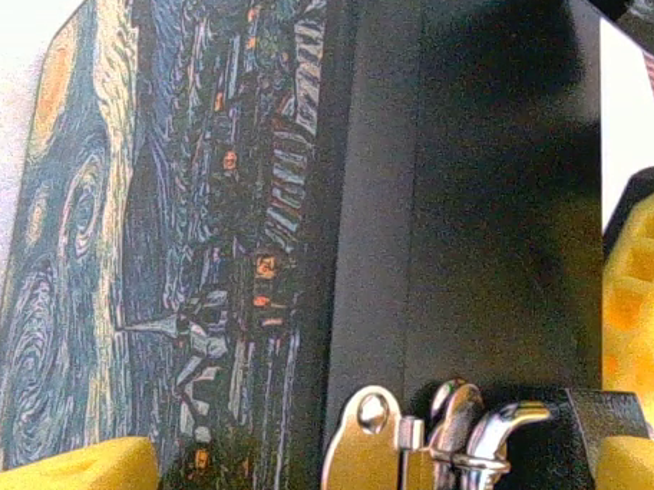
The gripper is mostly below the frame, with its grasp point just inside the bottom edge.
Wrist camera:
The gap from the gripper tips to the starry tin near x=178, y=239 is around 2.2 inches.
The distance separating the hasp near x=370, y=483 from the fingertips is 0.6 inches.
